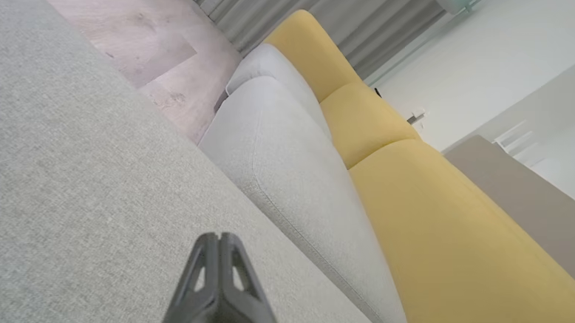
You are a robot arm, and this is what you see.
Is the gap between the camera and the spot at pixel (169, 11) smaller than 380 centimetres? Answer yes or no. yes
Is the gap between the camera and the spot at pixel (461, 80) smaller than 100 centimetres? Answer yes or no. no
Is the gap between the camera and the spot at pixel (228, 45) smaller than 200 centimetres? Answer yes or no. no
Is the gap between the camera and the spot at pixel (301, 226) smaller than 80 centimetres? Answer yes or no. yes
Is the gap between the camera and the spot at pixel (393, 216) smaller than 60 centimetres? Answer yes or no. no
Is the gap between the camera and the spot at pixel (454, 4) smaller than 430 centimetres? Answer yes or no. yes
